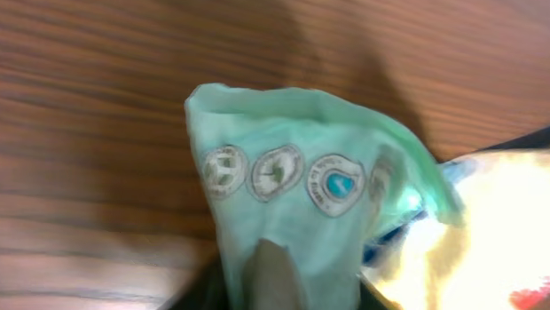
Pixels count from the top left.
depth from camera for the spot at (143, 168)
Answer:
110 millimeters
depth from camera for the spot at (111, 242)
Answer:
107 millimeters
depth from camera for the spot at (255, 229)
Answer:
91 millimeters
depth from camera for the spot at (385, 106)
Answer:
155 millimeters
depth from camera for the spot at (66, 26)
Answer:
99 millimeters
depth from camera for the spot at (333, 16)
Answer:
141 millimeters
